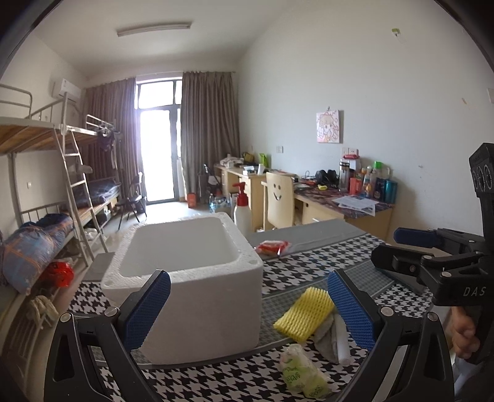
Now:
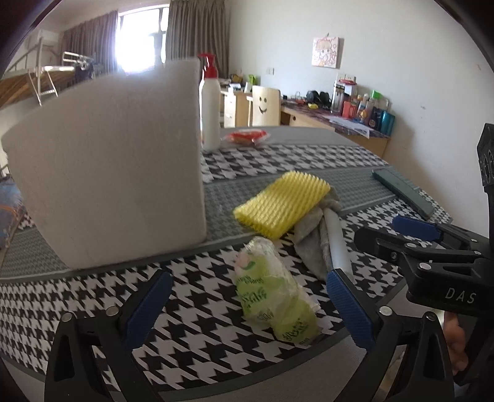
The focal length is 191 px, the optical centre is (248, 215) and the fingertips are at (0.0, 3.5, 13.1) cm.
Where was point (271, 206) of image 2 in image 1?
[299, 321]
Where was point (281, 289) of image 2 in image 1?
[308, 373]
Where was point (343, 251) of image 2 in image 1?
[345, 345]
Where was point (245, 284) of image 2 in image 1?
[287, 371]
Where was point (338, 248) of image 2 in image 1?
[342, 344]
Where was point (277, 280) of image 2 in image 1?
[305, 368]
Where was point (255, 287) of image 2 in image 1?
[293, 372]
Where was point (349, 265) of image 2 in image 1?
[349, 354]
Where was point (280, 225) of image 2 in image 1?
[305, 334]
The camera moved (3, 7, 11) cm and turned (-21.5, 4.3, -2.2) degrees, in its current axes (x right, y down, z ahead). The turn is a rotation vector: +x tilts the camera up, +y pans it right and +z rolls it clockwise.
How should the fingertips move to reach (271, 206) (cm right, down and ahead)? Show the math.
Match in image 1: (299, 321)
Lens distortion: too large to triangulate
Estimated depth ≈ 20.2 cm
Right of the camera = (x − centre x) × depth ÷ focal length = (271 − 248) × 20.2 ÷ 191 = 2.4 cm
Down from the camera = (y − centre y) × depth ÷ focal length = (206 − 215) × 20.2 ÷ 191 = -1.0 cm
From the fingertips = (right, down, depth) − fingertips = (2.4, -1.0, 20.2) − (0.0, 3.5, 13.1) = (2.4, -4.5, 7.1) cm
Between the fingers? no
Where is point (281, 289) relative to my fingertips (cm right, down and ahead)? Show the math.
Match in image 1: (308, 373)
Lens distortion: too large to triangulate
Estimated depth ≈ 11.7 cm
Right of the camera ≈ 2.1 cm
Down from the camera ≈ 4.8 cm
From the fingertips = (right, down, depth) − fingertips = (2.1, 4.8, 11.7) − (0.0, 3.5, 13.1) = (2.1, 1.3, -1.4) cm
Between the fingers? maybe
